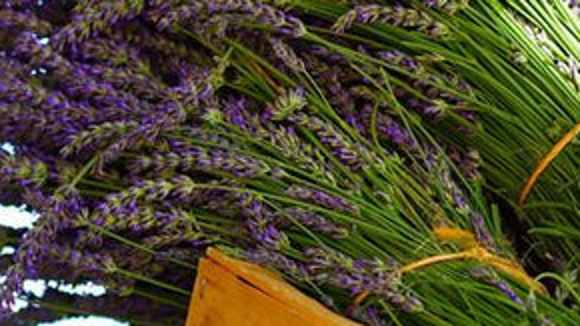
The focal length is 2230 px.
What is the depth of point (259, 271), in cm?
95.7
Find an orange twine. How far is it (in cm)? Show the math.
Location: (463, 257)
Edge pixels: (355, 299), (531, 275)
Apparent size = √((531 − 355)² + (299 − 275)²) = 178 px
True size ≈ 7.6 cm
Depth = focal length × true size ÷ apparent size = 2230 × 7.6 ÷ 178 = 95.2 cm
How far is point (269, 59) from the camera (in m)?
1.022
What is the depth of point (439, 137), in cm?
103.5
